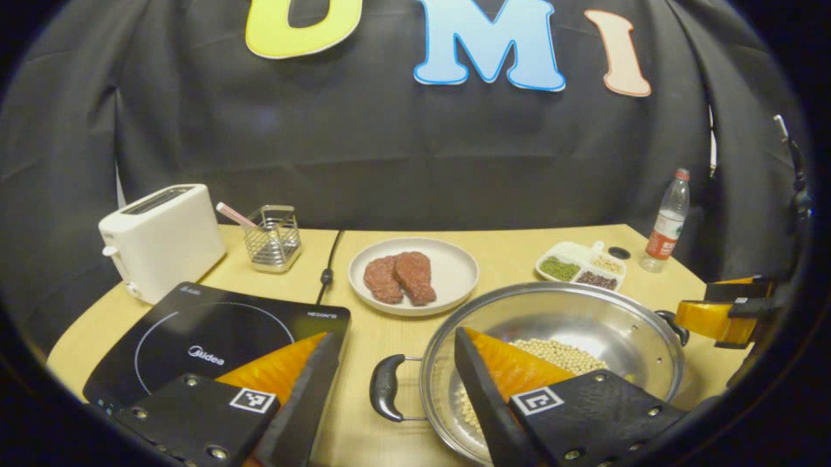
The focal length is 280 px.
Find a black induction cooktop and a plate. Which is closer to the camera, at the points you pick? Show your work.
Black induction cooktop: pixel (210, 328), depth ~ 24.7 cm
Plate: pixel (453, 263), depth ~ 48.9 cm
Compare the depths: 24.7 < 48.9
Answer: black induction cooktop
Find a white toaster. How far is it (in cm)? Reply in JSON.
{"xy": [164, 244], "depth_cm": 32.5}
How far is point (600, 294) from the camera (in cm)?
26.7
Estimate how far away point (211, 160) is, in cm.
61.5
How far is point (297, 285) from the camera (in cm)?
44.2
